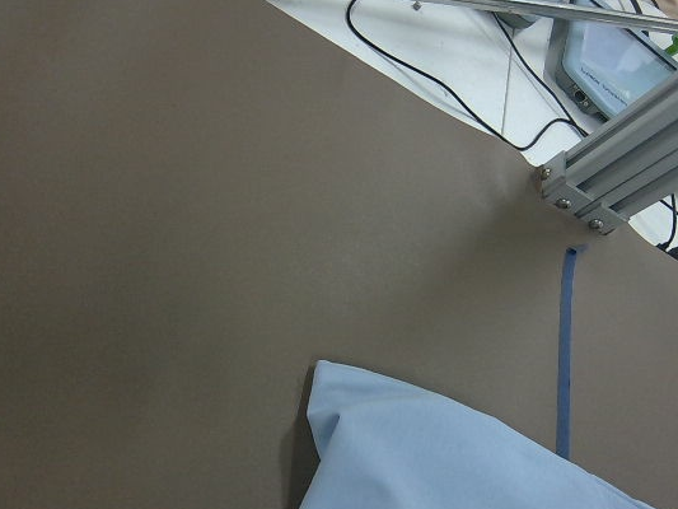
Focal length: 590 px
The depth of the spot at (42, 382) is 230 millimetres.
Between the spot at (192, 139) and the spot at (358, 31), the one that comes first in depth is the spot at (192, 139).
The estimated depth of the spot at (122, 162) from the camera is 288 millimetres.
The camera depth at the spot at (143, 149) is 296 millimetres.
